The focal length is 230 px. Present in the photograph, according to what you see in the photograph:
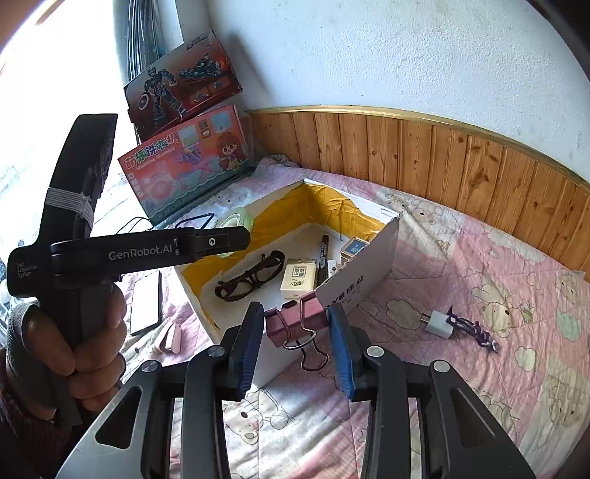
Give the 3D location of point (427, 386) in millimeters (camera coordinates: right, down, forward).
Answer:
(48, 49, 60)

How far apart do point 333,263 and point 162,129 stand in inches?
30.64

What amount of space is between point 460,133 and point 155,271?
0.800 metres

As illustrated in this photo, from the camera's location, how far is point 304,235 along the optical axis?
1.631 feet

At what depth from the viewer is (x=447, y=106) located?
0.346 meters

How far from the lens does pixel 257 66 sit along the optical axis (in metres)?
0.606

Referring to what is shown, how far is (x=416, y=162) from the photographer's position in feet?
1.608

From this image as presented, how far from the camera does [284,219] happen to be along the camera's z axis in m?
0.469

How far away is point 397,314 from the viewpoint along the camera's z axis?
32.1 cm

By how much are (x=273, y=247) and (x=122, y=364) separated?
0.377 m

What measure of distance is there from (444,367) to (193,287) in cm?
39.4

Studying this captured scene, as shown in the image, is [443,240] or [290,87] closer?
[443,240]

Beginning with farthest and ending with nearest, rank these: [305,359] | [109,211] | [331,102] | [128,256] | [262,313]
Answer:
[109,211]
[331,102]
[305,359]
[262,313]
[128,256]

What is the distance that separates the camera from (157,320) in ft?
1.228

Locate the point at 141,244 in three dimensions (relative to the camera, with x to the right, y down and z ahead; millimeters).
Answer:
(-73, -3, 90)

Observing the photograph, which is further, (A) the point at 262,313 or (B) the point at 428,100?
(B) the point at 428,100

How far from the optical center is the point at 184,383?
0.210 ft
